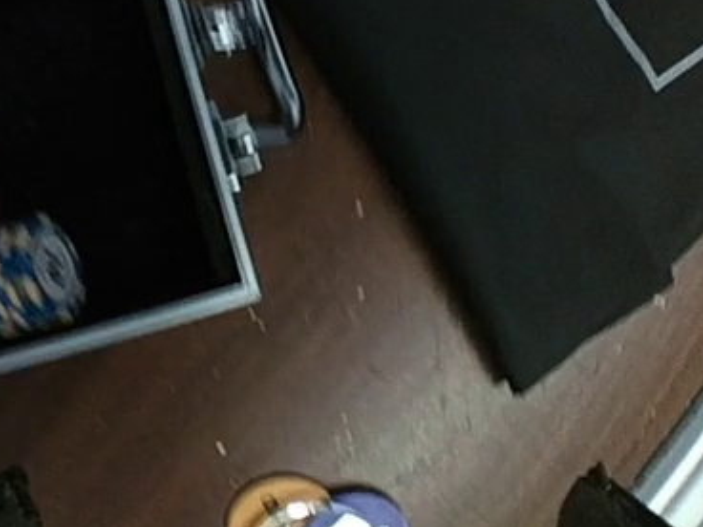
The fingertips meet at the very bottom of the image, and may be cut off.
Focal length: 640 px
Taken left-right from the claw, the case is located three inches to the left.
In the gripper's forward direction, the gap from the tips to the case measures seven inches.
